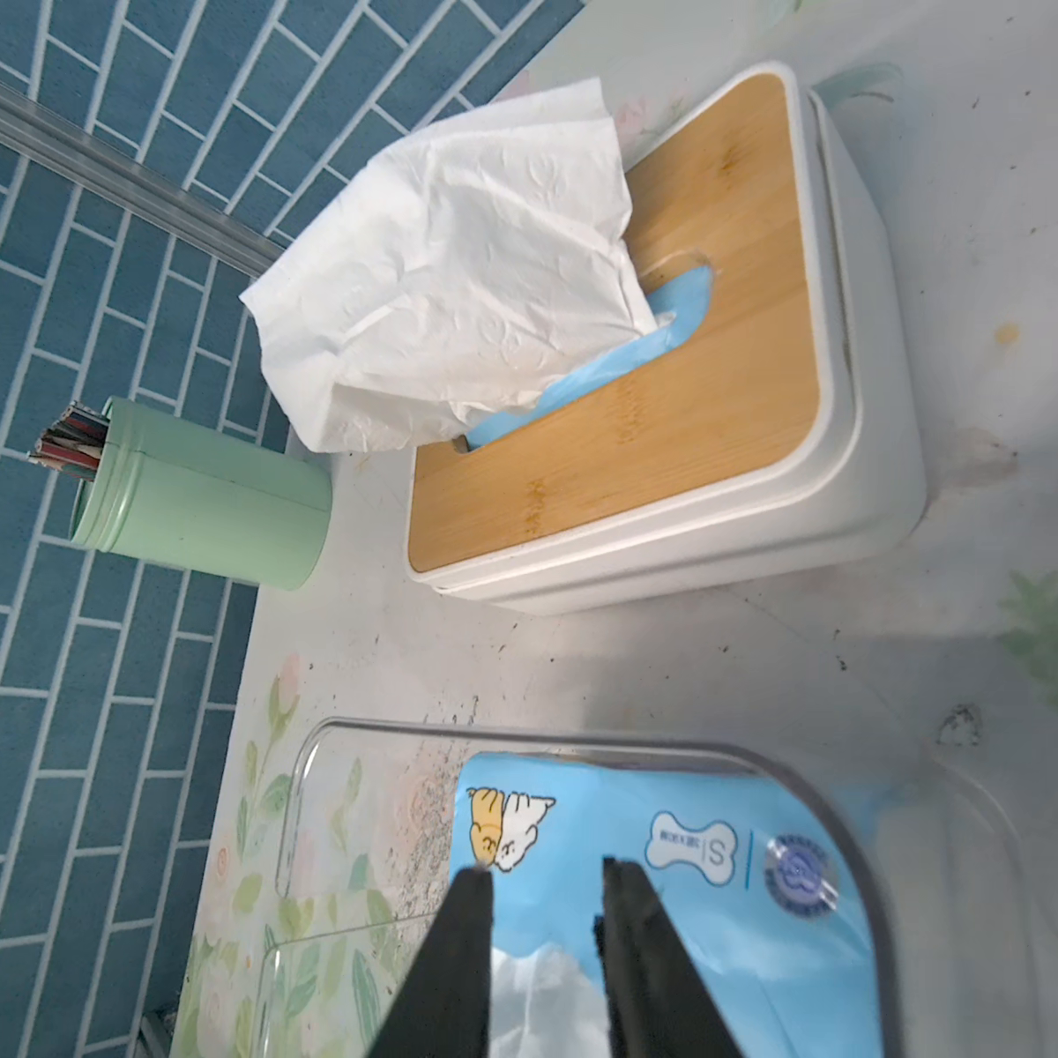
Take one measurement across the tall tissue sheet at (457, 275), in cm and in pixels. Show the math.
Real size ≈ 12.2 cm
Edges: (261, 345), (630, 214)
Apparent size = sqrt((630 - 261)^2 + (345 - 214)^2) = 392 px
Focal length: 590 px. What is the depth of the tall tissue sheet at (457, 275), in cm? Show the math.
Distance from the camera = focal length * real size / apparent size = 590 * 12.2 / 392 = 18.4 cm
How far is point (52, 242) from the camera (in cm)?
55.4
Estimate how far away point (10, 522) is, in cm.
51.8
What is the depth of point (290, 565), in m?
0.487
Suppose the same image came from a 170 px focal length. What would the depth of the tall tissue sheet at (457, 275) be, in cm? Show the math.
Distance from the camera = focal length * real size / apparent size = 170 * 12.2 / 392 = 5.3 cm
